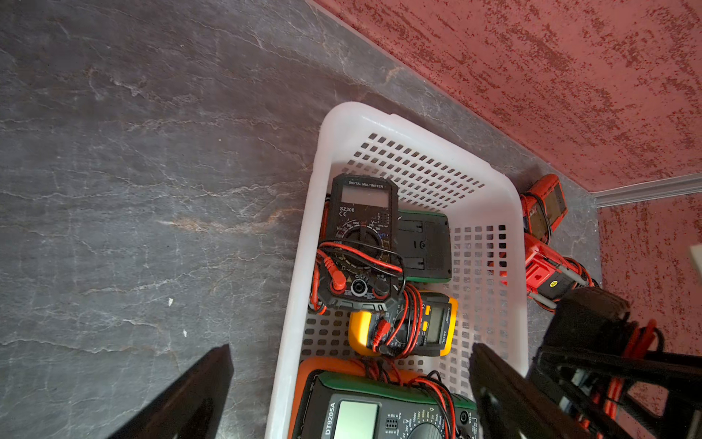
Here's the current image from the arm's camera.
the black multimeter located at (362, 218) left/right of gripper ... right
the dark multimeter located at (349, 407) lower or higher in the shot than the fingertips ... lower
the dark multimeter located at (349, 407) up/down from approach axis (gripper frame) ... 12.2cm down
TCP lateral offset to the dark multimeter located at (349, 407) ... 0.1cm to the right
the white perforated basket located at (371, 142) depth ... 23.8cm
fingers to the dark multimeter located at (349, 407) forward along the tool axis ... 4.6cm
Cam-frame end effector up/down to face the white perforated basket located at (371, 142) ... up
